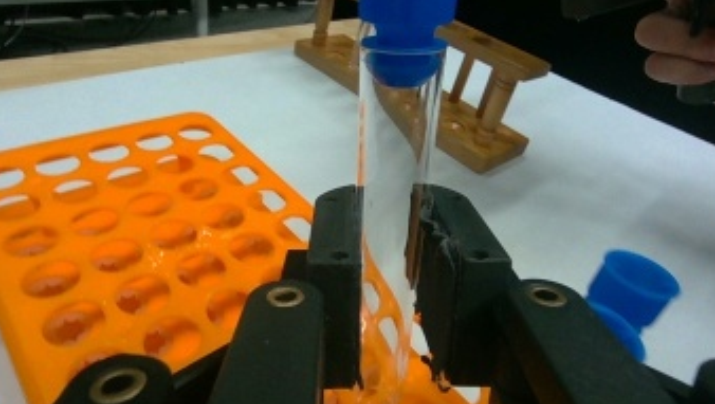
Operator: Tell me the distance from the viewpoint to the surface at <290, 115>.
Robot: Somewhere near 37.5 cm.
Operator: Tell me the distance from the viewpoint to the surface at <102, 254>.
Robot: Somewhere near 17.1 cm.
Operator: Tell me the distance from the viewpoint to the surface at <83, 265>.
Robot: Somewhere near 16.2 cm.
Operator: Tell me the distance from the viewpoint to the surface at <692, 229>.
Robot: Somewhere near 35.3 cm.
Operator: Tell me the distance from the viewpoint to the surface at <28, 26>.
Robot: Somewhere near 177.4 cm.
